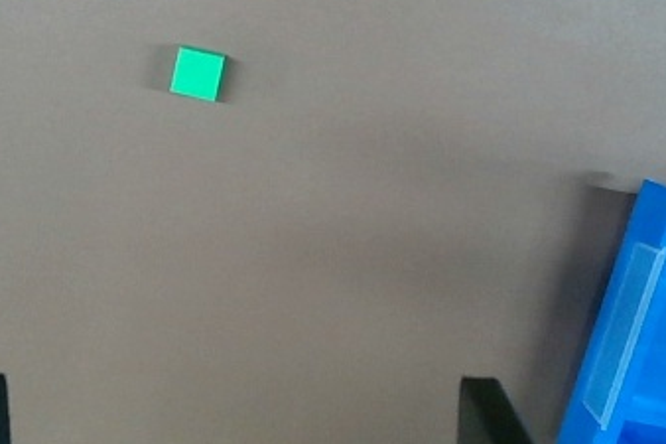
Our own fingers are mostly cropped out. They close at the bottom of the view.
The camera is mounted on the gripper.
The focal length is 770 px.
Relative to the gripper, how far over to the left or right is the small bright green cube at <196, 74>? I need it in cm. Left 5.6 centimetres
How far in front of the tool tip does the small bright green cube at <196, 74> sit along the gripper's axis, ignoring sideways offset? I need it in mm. 424 millimetres
